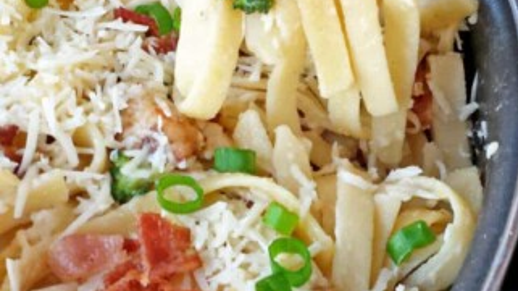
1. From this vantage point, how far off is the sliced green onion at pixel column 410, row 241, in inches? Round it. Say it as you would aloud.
Thirteen inches
